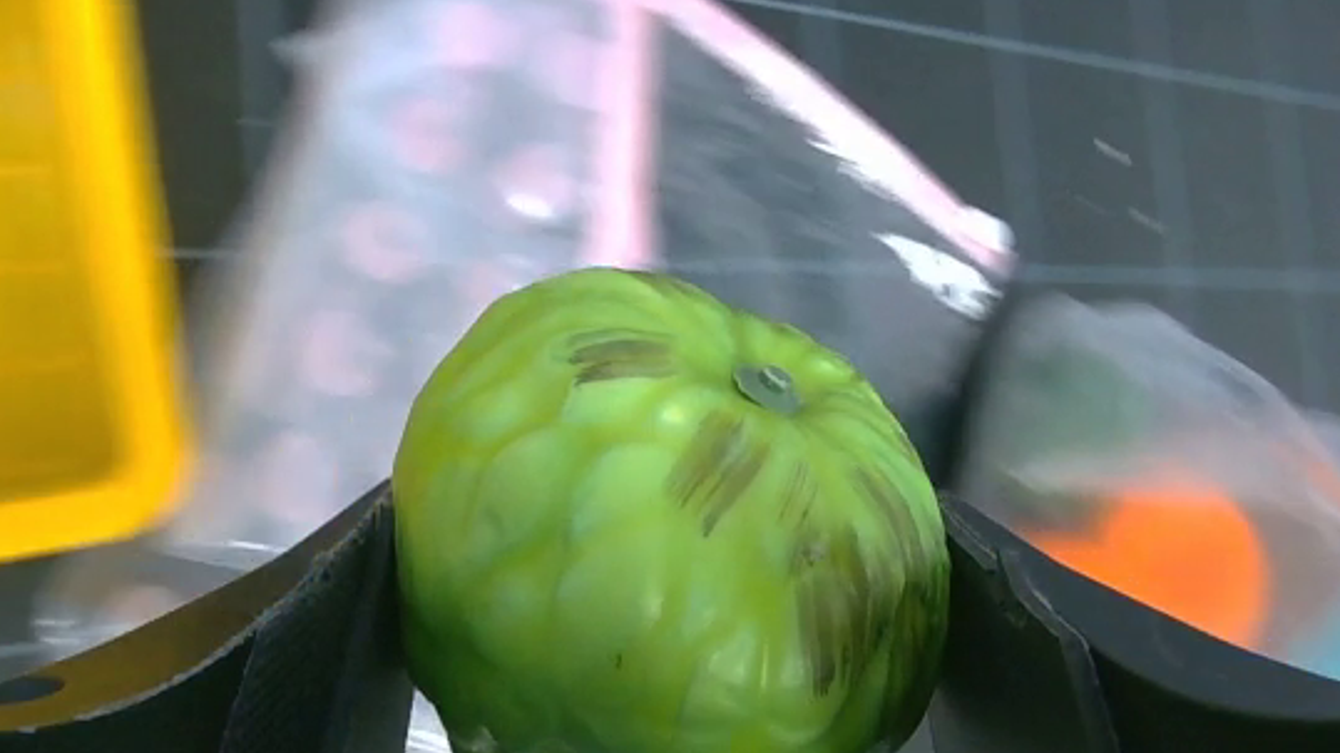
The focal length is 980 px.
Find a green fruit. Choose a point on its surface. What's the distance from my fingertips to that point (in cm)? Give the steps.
Where the fingertips would meet: pixel (671, 508), depth: about 14.9 cm
Green fruit: pixel (677, 567), depth: about 9.6 cm
Forward = object depth - fingertip depth = 9.6 - 14.9 = -5.3 cm
Right of the fingertips: about 0.2 cm
Down from the fingertips: about -0.1 cm
Total distance = sqrt(forward^2 + right^2 + down^2) = sqrt((-5.3)^2 + 0.2^2 + (-0.1)^2) = 5.3 cm
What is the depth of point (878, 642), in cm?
10.3
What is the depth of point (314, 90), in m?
0.30
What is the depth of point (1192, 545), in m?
0.37
